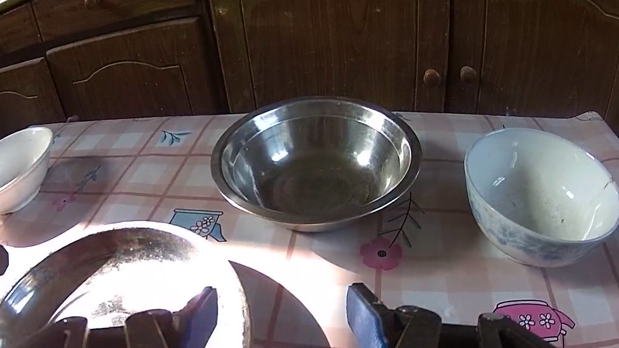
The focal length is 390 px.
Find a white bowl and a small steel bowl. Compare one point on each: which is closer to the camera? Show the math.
White bowl: pixel (542, 198), depth ≈ 27.5 cm
Small steel bowl: pixel (305, 165), depth ≈ 35.5 cm
Depths: 27.5 < 35.5
Answer: white bowl
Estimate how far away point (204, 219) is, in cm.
33.6
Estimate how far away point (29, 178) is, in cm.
35.6
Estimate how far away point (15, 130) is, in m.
0.819
